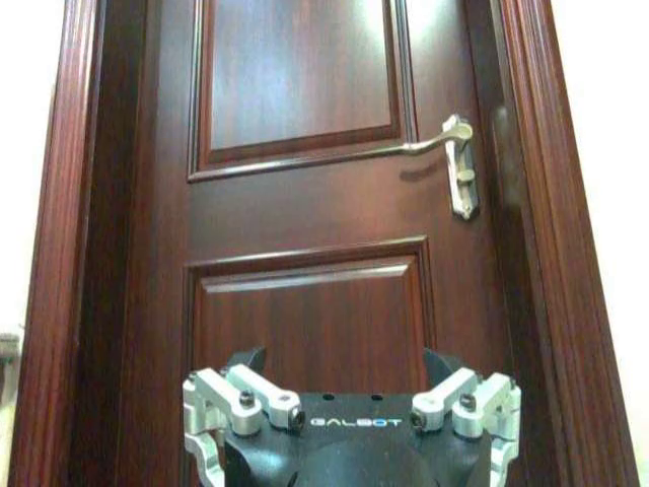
1. How far do you reckon the spot at (x=321, y=223) is from the metal lever handle at pixel (x=457, y=132)?
256 mm
2. Tell me the distance between the spot at (x=391, y=20) and the spot at (x=203, y=110).
396 mm
3. The metal lever handle at pixel (x=457, y=132) is how far from the camera?
547 mm
4. If you measured straight from the spot at (x=589, y=143) to the spot at (x=569, y=71) with a ruler, what would you get?
89 mm
5. Camera distance of the spot at (x=203, y=110)?
658 mm
6. Tell me how far into the scene the spot at (x=589, y=143) sits, measured from the camera.
467 mm
